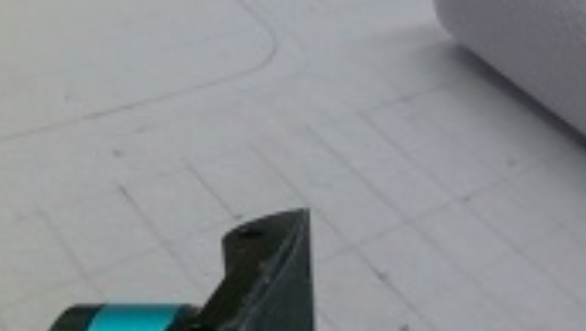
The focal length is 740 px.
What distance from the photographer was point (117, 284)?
17.6cm

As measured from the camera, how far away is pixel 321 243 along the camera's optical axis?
0.192m

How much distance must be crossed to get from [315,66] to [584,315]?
0.127m

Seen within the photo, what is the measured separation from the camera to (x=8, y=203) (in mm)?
195

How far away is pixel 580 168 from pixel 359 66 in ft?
0.277

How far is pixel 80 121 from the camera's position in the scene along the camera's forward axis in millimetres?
224

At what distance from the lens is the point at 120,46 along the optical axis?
0.258m

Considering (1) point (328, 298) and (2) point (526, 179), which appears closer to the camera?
(1) point (328, 298)

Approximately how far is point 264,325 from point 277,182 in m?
0.132

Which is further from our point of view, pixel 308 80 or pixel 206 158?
pixel 308 80

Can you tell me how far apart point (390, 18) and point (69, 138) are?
5.33 inches

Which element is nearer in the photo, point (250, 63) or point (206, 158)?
point (206, 158)

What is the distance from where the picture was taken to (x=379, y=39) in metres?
0.281

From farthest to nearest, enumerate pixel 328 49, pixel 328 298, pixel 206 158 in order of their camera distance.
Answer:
pixel 328 49 → pixel 206 158 → pixel 328 298

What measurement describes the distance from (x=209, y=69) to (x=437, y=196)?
88 millimetres

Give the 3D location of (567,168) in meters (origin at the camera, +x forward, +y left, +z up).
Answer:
(0.228, -0.088, -0.001)

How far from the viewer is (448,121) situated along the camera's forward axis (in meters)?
0.242

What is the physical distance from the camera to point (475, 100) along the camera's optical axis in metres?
0.254

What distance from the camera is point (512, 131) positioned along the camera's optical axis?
241 millimetres

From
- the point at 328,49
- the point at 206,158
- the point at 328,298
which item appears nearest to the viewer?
the point at 328,298

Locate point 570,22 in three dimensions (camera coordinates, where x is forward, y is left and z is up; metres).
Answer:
(0.228, -0.088, 0.046)

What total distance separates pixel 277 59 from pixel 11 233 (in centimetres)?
10.9

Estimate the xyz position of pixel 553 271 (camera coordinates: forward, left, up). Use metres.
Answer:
(0.190, -0.070, -0.028)
